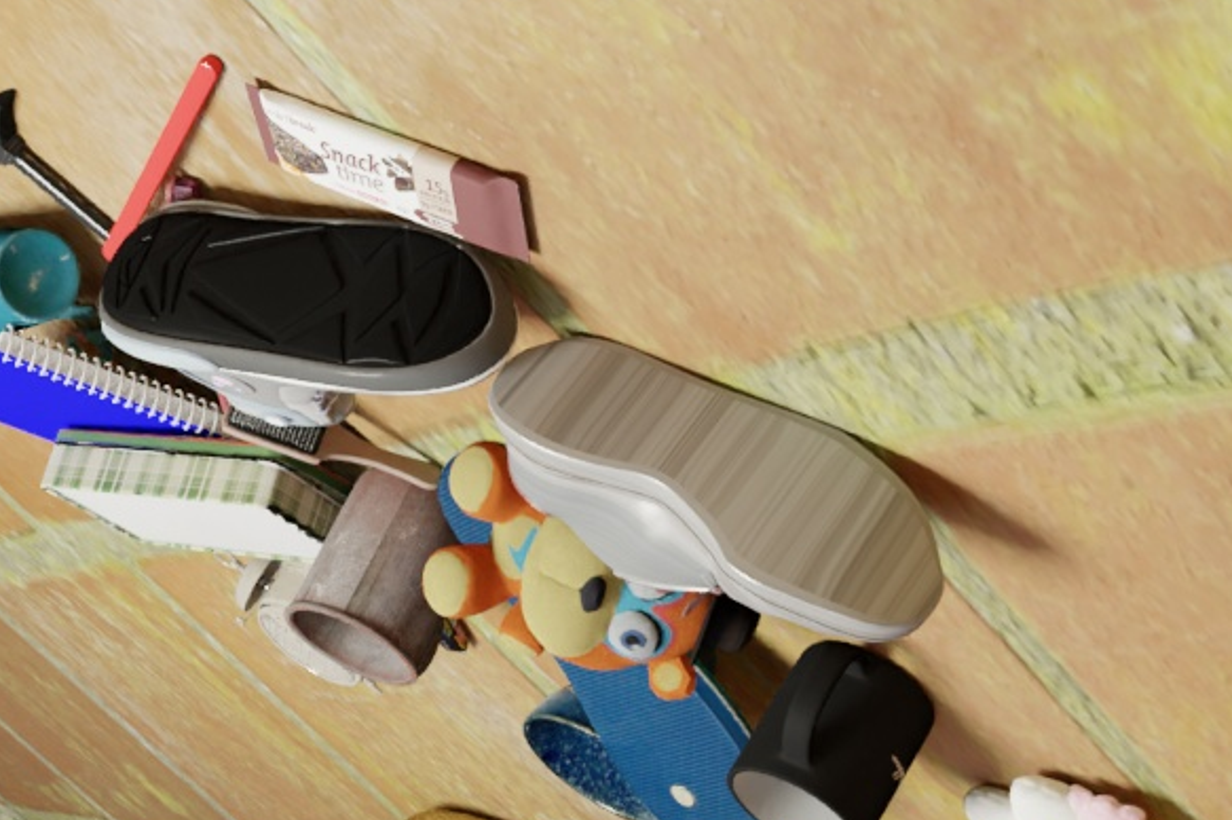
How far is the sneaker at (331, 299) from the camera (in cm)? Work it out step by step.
Edges: (99, 299), (517, 338)
Actual span across the view ~ 22.4 cm
Span in the image = sqrt((517 - 99)**2 + (338 - 299)**2) = 420 px
Focal length ~ 1940 px
Distance from the camera = focal length * actual span / span in the image = 1940 * 22.4 / 420 = 103.5 cm
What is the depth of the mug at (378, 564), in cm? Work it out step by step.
Edges: (434, 491), (338, 665)
Actual span across the view ~ 12.2 cm
Span in the image = sqrt((434 - 338)**2 + (665 - 491)**2) = 199 px
Distance from the camera = focal length * actual span / span in the image = 1940 * 12.2 / 199 = 118.9 cm
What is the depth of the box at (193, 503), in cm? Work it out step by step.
Edges: (43, 472), (336, 515)
Actual span across the view ~ 19.3 cm
Span in the image = sqrt((336 - 43)**2 + (515 - 472)**2) = 296 px
Distance from the camera = focal length * actual span / span in the image = 1940 * 19.3 / 296 = 126.5 cm
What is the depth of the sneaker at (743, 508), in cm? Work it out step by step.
Edges: (488, 407), (944, 585)
Actual span across the view ~ 23.2 cm
Span in the image = sqrt((944 - 488)**2 + (585 - 407)**2) = 490 px
Distance from the camera = focal length * actual span / span in the image = 1940 * 23.2 / 490 = 91.9 cm
